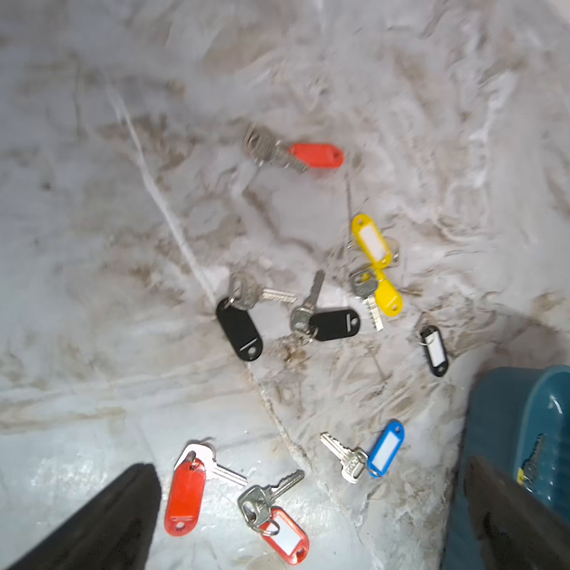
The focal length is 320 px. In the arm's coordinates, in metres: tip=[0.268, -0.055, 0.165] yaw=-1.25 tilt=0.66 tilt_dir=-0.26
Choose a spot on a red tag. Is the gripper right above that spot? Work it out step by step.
Red tag: at (185, 493)
Where the gripper would land: (231, 383)
Offset right in the picture ≈ -0.030 m
Offset up in the picture ≈ -0.067 m
Picture right, in the arm's axes = (cos(yaw), sin(yaw)) = (cos(-1.25), sin(-1.25)) = (0.315, -0.949)
Picture up, in the arm's axes = (-sin(yaw), cos(yaw)) = (0.949, 0.315)
Move = offset right * picture right + offset up * picture up = -0.030 * (0.315, -0.949) + (-0.067) * (0.949, 0.315) = (-0.073, 0.007) m
New position = tip + move = (0.268, -0.055) + (-0.073, 0.007) = (0.195, -0.048) m
Length of the move = sqrt((-0.073)^2 + 0.007^2) = 0.073 m
Lined up (within 0.02 m)? 0.073 >= 0.02, so no
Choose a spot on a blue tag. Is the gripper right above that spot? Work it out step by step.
Blue tag: at (385, 450)
Where the gripper would land: (231, 383)
Offset right in the picture ≈ 0.131 m
Offset up in the picture ≈ -0.062 m
Picture right, in the arm's axes = (cos(yaw), sin(yaw)) = (cos(-1.25), sin(-1.25)) = (0.315, -0.949)
Picture up, in the arm's axes = (-sin(yaw), cos(yaw)) = (0.949, 0.315)
Move = offset right * picture right + offset up * picture up = 0.131 * (0.315, -0.949) + (-0.062) * (0.949, 0.315) = (-0.018, -0.144) m
New position = tip + move = (0.268, -0.055) + (-0.018, -0.144) = (0.250, -0.199) m
Length of the move = sqrt((-0.018)^2 + (-0.144)^2) = 0.145 m
Lined up (within 0.02 m)? 0.145 >= 0.02, so no
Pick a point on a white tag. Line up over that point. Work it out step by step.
White tag: at (436, 349)
Where the gripper would land: (231, 383)
Offset right in the picture ≈ 0.187 m
Offset up in the picture ≈ 0.017 m
Picture right, in the arm's axes = (cos(yaw), sin(yaw)) = (cos(-1.25), sin(-1.25)) = (0.315, -0.949)
Picture up, in the arm's axes = (-sin(yaw), cos(yaw)) = (0.949, 0.315)
Move = offset right * picture right + offset up * picture up = 0.187 * (0.315, -0.949) + 0.017 * (0.949, 0.315) = (0.075, -0.172) m
New position = tip + move = (0.268, -0.055) + (0.075, -0.172) = (0.343, -0.227) m
Length of the move = sqrt(0.075^2 + (-0.172)^2) = 0.188 m
Lined up to begin with (within 0.02 m)? 0.188 >= 0.02, so no
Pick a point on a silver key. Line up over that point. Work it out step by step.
Silver key: at (204, 454)
Where the gripper would land: (231, 383)
Offset right in the picture ≈ -0.018 m
Offset up in the picture ≈ -0.046 m
Picture right, in the arm's axes = (cos(yaw), sin(yaw)) = (cos(-1.25), sin(-1.25)) = (0.315, -0.949)
Picture up, in the arm's axes = (-sin(yaw), cos(yaw)) = (0.949, 0.315)
Move = offset right * picture right + offset up * picture up = -0.018 * (0.315, -0.949) + (-0.046) * (0.949, 0.315) = (-0.049, 0.003) m
New position = tip + move = (0.268, -0.055) + (-0.049, 0.003) = (0.219, -0.052) m
Length of the move = sqrt((-0.049)^2 + 0.003^2) = 0.049 m
Lined up to begin with (within 0.02 m)? 0.049 >= 0.02, so no
